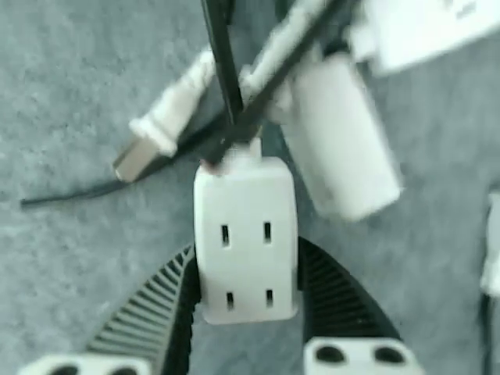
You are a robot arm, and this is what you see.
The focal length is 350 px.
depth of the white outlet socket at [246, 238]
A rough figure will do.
around 10cm
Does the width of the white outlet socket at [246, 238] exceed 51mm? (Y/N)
N
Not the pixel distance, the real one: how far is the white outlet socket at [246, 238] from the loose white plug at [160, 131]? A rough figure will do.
around 4cm
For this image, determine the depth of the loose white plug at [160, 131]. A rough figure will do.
around 10cm
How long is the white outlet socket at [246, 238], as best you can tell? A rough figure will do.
around 5cm
